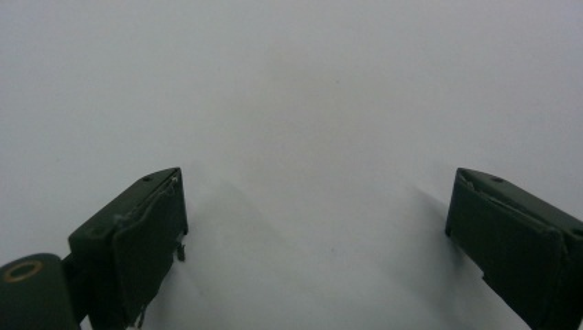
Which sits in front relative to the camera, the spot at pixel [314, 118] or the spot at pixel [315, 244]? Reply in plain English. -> Weighing the spot at pixel [314, 118] against the spot at pixel [315, 244] for camera distance, the nearer is the spot at pixel [315, 244].
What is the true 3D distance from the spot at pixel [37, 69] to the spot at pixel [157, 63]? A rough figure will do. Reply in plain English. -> A string stretched from the spot at pixel [37, 69] to the spot at pixel [157, 63] would measure 5 centimeters.
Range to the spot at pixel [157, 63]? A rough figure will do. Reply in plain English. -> The spot at pixel [157, 63] lies at roughly 14 centimeters from the camera.
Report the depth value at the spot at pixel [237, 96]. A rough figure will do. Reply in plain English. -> The z-distance from the camera to the spot at pixel [237, 96] is 13 centimeters.
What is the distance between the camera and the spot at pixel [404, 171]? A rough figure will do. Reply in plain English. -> The depth of the spot at pixel [404, 171] is 12 centimeters.
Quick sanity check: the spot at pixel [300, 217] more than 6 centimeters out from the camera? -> yes
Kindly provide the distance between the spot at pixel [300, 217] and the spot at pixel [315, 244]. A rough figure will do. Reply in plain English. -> The estimated distance from the spot at pixel [315, 244] to the spot at pixel [300, 217] is 1 centimeter.
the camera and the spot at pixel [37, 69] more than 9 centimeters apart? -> yes
